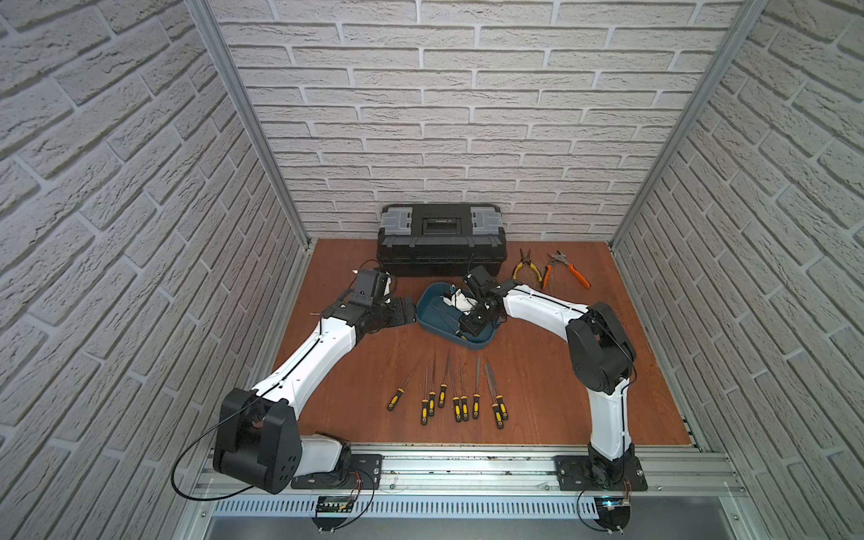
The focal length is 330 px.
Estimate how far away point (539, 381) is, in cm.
90.0
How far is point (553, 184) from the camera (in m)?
1.079
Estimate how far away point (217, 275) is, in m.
0.788
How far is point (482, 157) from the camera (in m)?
1.009
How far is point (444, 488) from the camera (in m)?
0.743
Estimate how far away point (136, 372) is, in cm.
58.0
